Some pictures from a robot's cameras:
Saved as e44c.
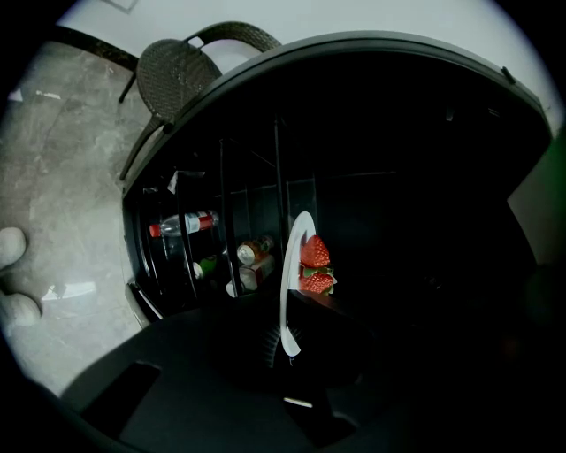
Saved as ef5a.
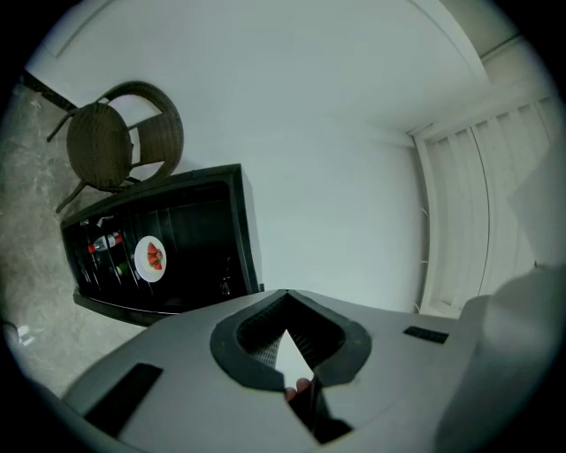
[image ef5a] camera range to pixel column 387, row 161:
96.0 centimeters
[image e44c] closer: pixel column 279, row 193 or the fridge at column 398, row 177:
pixel column 279, row 193
